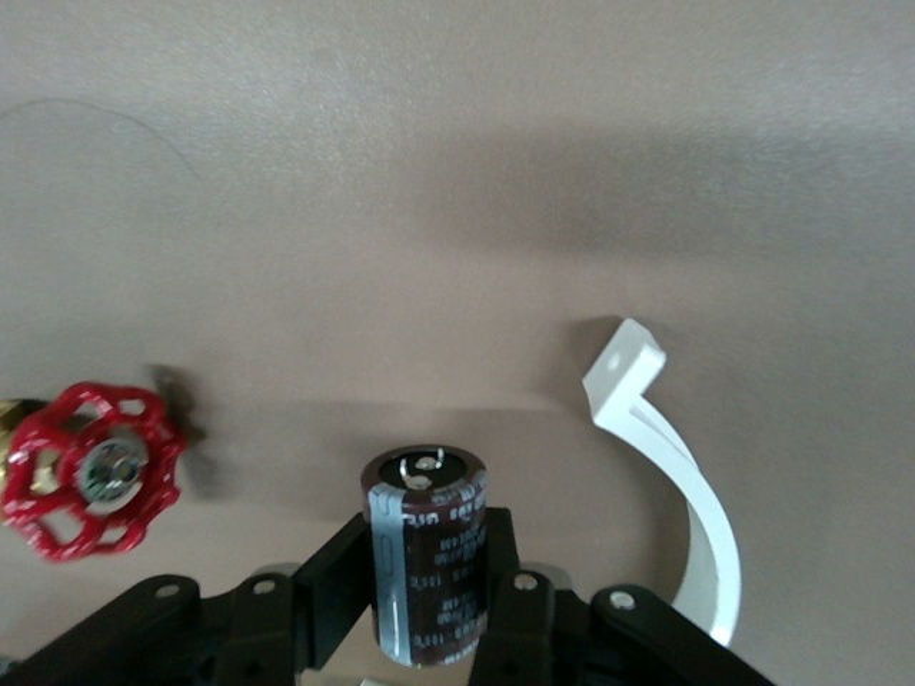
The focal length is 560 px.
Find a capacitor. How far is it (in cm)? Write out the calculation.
Pixel: (425, 552)
Edge pixels: (372, 557), (485, 554)
Size in pixels = √((485 - 372)² + (557 - 554)²) = 113 px
Real size ≈ 2.6 cm
Depth = focal length · real size / size in pixels = 560 · 2.6 / 113 = 12.9 cm
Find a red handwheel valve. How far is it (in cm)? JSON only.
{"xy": [87, 468], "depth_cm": 15.0}
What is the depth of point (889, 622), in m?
0.200
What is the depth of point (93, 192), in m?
0.160
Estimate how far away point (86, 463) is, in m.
0.149
